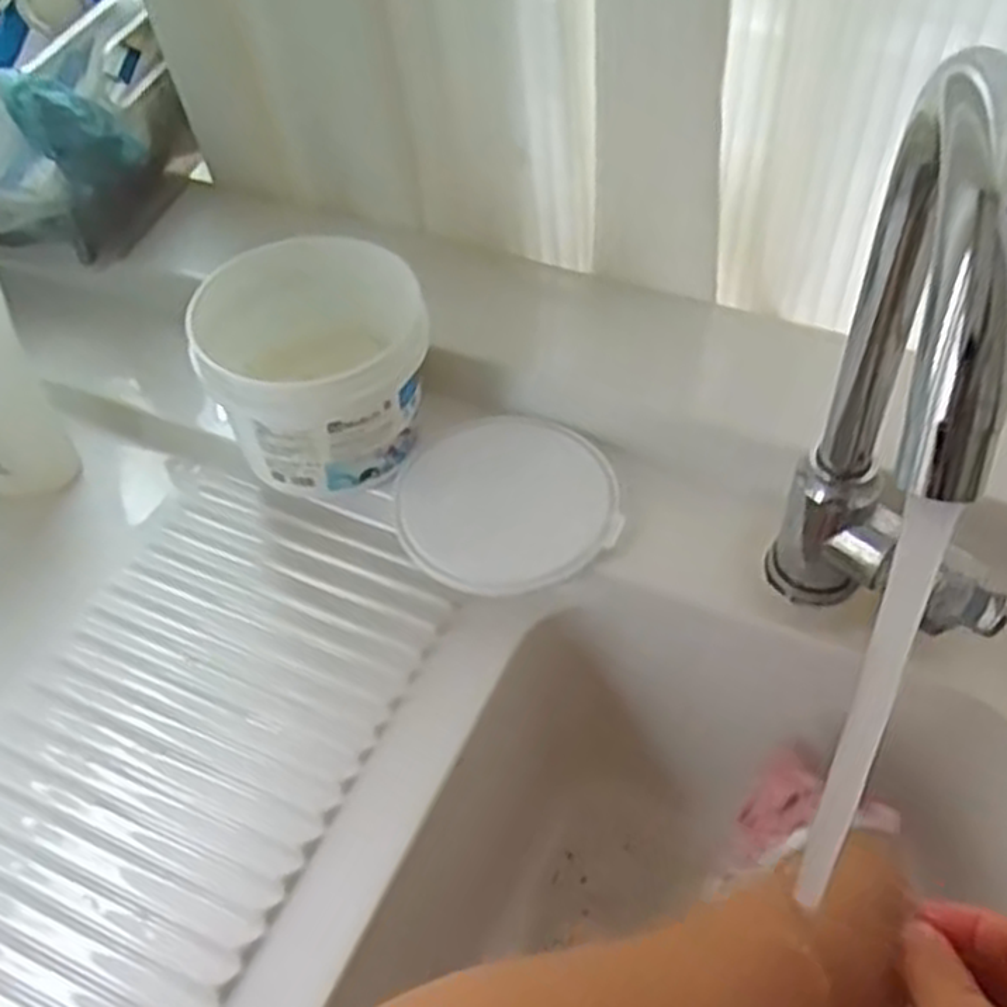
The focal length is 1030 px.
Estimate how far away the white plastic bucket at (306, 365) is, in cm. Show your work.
Edges: (306, 236), (306, 496)
Actual size: about 14.8 cm
Size in the image = 496 - 236 = 260 px
Depth = focal length * actual size / size in the image = 1030 * 14.8 / 260 = 58.6 cm
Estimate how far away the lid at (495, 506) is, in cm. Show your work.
Edges: (394, 510), (620, 510)
Actual size: about 13.0 cm
Size in the image = 620 - 394 = 226 px
Depth = focal length * actual size / size in the image = 1030 * 13.0 / 226 = 59.2 cm
